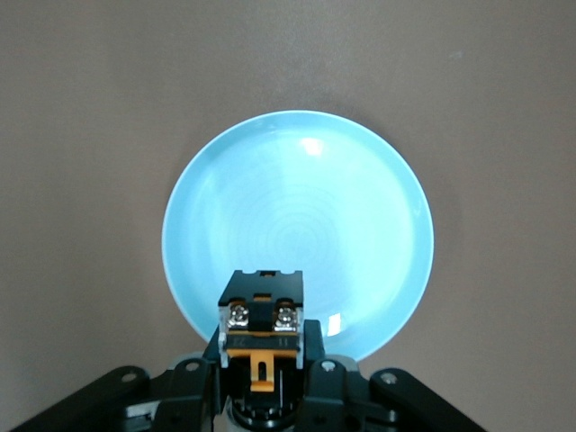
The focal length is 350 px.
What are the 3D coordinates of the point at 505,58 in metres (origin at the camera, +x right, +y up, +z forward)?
(0.149, 0.112, 0.240)

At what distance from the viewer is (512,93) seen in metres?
0.243

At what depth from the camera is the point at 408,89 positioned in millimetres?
243

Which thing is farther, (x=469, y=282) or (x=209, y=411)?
(x=469, y=282)

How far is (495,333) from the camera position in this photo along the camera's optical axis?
0.890ft

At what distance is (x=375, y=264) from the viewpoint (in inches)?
10.05

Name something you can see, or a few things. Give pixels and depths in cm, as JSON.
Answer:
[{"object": "blue plate", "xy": [297, 207], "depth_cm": 25.0}, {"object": "switch", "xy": [262, 329], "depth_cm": 11.7}]

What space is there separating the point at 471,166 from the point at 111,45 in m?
0.267

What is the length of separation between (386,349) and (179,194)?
19.6 centimetres

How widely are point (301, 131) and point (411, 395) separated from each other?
18.0 centimetres

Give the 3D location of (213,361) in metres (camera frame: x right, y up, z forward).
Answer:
(-0.027, -0.050, 0.124)

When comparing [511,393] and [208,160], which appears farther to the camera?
[511,393]

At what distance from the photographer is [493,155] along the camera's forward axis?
0.820 ft

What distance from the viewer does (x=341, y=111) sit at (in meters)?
0.245

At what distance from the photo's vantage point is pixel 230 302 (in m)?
0.121

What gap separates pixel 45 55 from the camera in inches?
9.37

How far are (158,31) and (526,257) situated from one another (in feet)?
1.023

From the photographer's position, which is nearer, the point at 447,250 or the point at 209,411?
the point at 209,411
